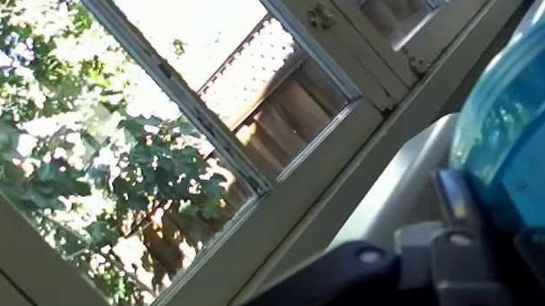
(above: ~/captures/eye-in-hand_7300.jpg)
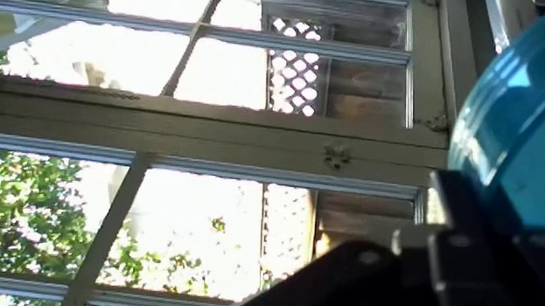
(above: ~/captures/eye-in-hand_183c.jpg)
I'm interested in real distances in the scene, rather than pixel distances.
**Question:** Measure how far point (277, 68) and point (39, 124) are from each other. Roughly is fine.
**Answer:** Approximately 41 centimeters

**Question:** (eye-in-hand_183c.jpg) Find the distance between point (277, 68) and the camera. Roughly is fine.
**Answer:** Approximately 117 centimeters

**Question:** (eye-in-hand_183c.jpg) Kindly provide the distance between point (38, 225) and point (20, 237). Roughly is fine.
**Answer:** Approximately 3 centimeters

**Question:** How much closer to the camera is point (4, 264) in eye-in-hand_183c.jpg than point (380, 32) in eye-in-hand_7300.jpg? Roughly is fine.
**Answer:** 21 centimeters

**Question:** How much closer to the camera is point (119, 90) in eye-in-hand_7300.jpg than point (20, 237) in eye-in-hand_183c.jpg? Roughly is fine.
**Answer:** 13 centimeters

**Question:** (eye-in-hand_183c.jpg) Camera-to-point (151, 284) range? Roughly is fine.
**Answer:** Approximately 80 centimeters

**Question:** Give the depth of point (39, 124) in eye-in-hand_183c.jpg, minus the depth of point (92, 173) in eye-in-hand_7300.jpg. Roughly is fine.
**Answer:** 30 centimeters

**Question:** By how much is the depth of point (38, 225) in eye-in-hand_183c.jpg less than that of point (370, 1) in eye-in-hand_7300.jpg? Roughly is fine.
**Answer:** 20 centimeters

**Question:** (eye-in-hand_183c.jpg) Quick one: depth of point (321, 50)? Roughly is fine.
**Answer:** Approximately 119 centimeters

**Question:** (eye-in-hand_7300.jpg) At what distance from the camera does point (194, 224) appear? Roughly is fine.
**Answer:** Approximately 72 centimeters

